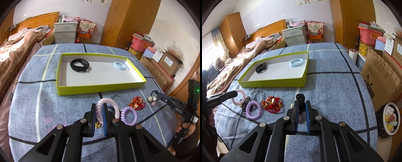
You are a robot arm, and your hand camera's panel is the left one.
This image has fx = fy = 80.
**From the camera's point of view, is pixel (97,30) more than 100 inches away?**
No

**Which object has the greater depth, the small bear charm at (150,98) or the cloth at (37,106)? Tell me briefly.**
That would be the small bear charm.

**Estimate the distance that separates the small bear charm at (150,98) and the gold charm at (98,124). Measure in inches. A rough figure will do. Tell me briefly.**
Approximately 7 inches.

